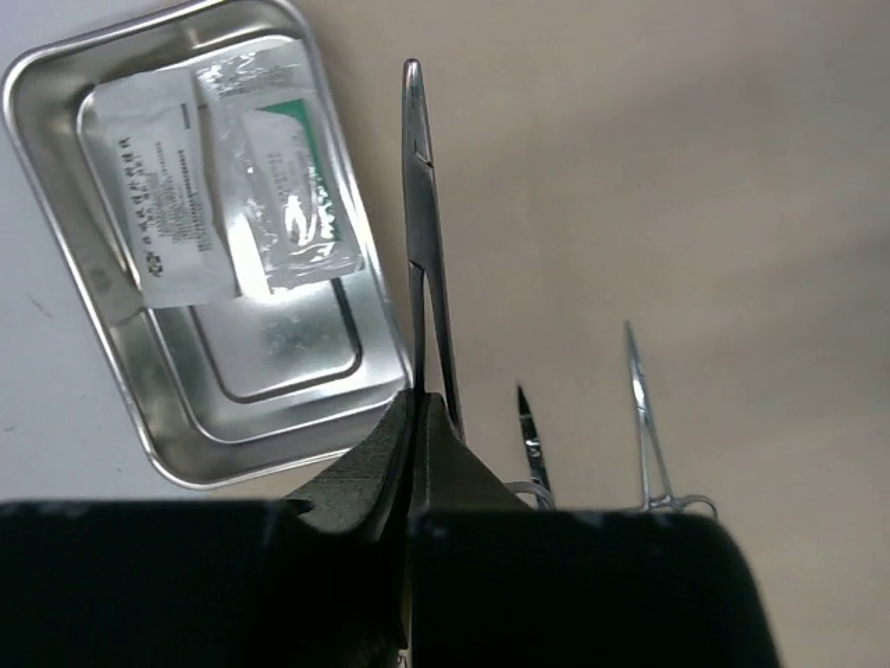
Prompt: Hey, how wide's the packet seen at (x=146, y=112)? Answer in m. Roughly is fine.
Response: Approximately 0.05 metres

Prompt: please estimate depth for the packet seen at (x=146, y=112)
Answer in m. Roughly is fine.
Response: Approximately 0.29 metres

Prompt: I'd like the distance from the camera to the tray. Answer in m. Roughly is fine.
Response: Approximately 0.34 metres

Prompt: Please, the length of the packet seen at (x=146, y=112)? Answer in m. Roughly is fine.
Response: Approximately 0.13 metres

